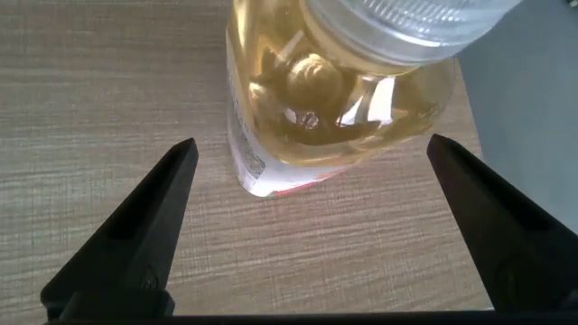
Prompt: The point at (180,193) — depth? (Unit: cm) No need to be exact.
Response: It's roughly 10 centimeters from the lens.

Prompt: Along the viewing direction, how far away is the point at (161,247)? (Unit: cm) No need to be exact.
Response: 8 centimeters or so.

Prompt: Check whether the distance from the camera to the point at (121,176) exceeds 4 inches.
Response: Yes.

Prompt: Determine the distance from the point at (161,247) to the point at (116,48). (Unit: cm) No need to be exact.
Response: Best guess: 17 centimeters.

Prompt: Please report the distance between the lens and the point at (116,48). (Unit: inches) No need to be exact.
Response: Looks like 8 inches.

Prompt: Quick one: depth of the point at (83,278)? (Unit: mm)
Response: That's 63 millimeters.

